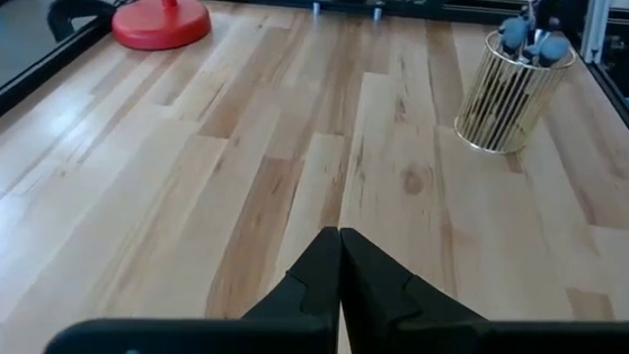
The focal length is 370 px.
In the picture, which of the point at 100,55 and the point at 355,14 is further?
the point at 355,14

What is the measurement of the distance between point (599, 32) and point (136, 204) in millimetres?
680

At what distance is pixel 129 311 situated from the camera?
261 mm

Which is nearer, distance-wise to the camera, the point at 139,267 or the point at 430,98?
the point at 139,267

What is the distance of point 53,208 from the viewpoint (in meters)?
0.33

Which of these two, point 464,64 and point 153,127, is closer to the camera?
point 153,127

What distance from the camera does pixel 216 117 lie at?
1.398ft

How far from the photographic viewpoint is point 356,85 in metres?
0.48

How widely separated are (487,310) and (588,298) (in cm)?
8.3

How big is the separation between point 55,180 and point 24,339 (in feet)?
0.52

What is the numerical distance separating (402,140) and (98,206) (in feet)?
1.02

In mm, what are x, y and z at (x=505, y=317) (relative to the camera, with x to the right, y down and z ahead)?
(140, 103, 265)

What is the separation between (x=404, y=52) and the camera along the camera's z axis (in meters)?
0.55

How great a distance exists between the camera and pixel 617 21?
632 millimetres

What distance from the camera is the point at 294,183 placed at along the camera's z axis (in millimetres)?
355

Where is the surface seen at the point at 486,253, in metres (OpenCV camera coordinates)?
(0.144, 0.064, 0.305)

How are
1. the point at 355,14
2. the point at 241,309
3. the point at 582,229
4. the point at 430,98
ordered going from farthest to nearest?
the point at 355,14 → the point at 430,98 → the point at 582,229 → the point at 241,309

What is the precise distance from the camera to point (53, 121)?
1.356ft

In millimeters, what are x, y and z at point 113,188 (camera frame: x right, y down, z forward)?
(-192, 11, 344)

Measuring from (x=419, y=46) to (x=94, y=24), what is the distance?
50.4 cm

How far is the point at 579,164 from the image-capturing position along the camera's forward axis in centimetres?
38.5

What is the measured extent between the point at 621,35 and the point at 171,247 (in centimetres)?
79.3

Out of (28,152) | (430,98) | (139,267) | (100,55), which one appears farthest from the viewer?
(100,55)
